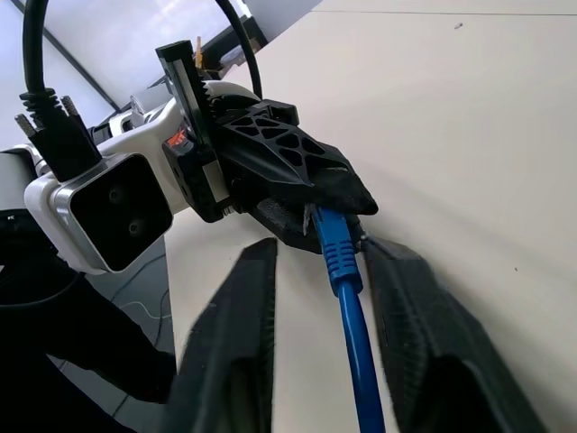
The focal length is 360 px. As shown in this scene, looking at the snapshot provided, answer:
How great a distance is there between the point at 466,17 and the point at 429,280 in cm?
35.1

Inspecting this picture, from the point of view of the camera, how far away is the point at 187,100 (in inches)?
5.67

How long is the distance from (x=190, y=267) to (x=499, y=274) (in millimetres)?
235

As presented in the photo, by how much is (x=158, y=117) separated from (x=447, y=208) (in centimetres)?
16.9

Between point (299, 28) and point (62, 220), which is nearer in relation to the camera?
point (62, 220)

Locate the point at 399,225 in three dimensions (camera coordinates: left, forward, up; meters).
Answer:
(-0.071, 0.217, -0.006)

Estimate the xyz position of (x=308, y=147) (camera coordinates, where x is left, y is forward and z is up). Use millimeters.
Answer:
(-9, 132, 26)

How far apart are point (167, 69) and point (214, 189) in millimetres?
54

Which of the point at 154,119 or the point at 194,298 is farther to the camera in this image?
the point at 194,298

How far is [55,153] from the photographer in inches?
5.43

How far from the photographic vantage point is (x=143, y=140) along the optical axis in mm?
178

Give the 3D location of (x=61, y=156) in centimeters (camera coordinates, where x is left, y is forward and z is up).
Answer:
(8.8, 14.0, 2.4)

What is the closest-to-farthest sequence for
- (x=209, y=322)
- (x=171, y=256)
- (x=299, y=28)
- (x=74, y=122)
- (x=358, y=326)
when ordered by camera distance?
1. (x=209, y=322)
2. (x=358, y=326)
3. (x=74, y=122)
4. (x=171, y=256)
5. (x=299, y=28)

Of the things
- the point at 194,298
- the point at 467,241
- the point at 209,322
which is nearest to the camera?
the point at 209,322

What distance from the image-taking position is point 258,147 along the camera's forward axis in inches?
5.46

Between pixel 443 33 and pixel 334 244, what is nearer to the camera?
pixel 334 244

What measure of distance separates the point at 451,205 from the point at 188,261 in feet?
0.72

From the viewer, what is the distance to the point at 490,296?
0.16 metres

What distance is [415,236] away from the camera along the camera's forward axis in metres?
0.21

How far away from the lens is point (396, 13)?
1.370 ft

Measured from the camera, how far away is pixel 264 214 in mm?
156

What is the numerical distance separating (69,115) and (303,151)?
9.3 centimetres

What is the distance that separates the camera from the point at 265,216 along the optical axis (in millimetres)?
156
